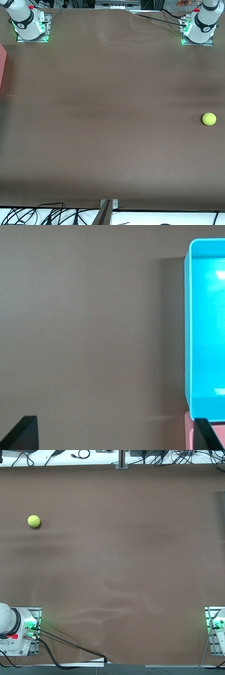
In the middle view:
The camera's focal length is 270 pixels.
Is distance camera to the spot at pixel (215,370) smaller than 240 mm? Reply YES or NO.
NO
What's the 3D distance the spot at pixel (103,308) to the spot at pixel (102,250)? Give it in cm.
Approximately 12.0 cm
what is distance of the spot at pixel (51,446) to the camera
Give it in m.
Approximately 0.603 m
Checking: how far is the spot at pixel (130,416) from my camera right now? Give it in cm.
Approximately 58.0 cm
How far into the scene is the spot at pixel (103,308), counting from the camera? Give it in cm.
Approximately 56.1 cm
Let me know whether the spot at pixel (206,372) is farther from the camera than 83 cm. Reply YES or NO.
NO
